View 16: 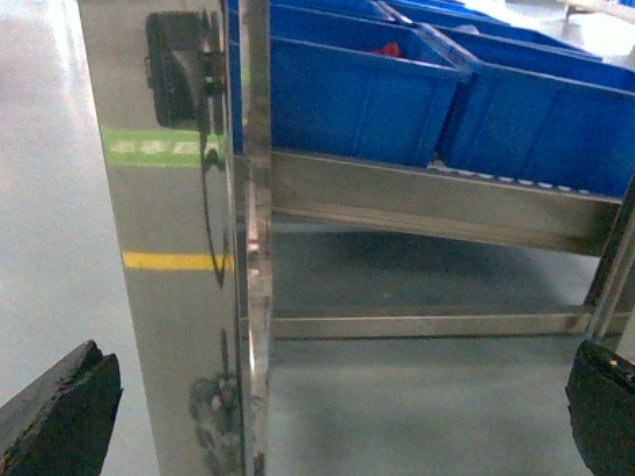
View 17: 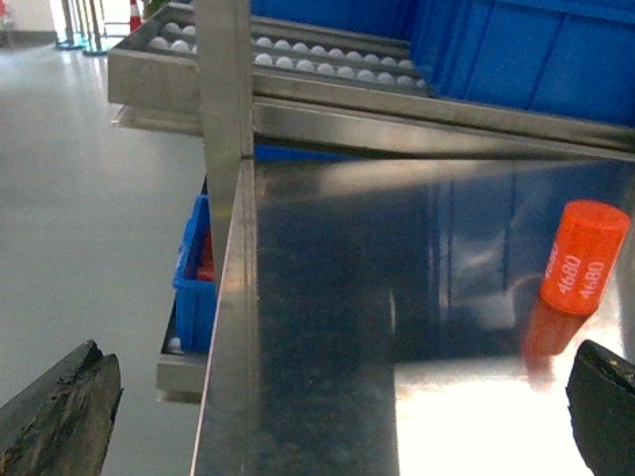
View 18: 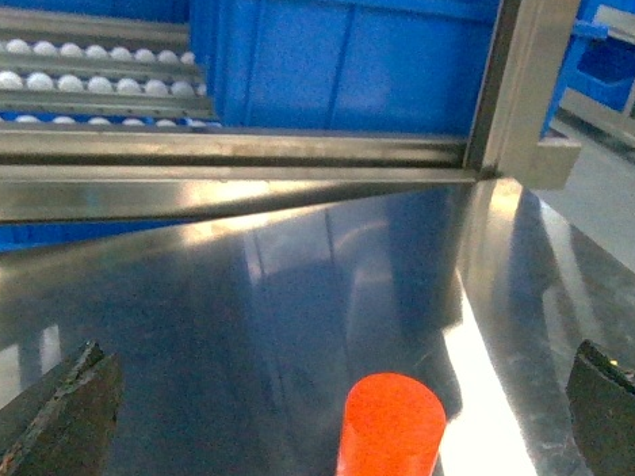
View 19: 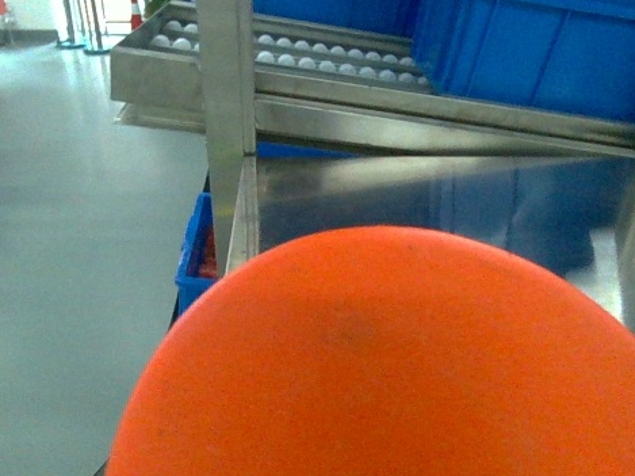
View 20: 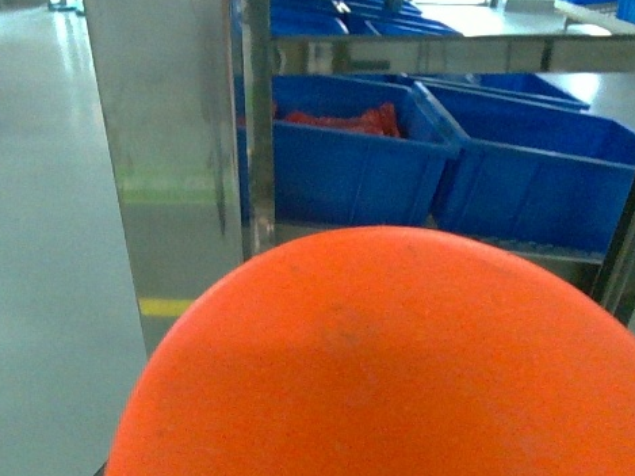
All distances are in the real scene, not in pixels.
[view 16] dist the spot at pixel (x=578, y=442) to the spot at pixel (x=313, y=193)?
Approx. 74.4 cm
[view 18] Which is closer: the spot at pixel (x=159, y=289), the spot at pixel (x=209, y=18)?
The spot at pixel (x=159, y=289)
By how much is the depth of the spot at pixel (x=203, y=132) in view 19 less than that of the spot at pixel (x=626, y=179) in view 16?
19.5 cm
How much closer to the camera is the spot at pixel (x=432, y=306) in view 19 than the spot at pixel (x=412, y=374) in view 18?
34.2 cm
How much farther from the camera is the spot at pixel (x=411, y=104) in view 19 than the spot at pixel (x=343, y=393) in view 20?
71.1 cm
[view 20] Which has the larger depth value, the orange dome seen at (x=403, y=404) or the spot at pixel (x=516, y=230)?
The spot at pixel (x=516, y=230)
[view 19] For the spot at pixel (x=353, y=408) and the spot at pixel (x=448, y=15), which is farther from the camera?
The spot at pixel (x=448, y=15)
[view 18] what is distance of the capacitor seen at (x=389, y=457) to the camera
Approx. 24.9 cm
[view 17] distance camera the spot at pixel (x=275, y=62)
Approx. 94.0 cm
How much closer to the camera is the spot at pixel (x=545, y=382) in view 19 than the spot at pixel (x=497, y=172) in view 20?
84.0 cm
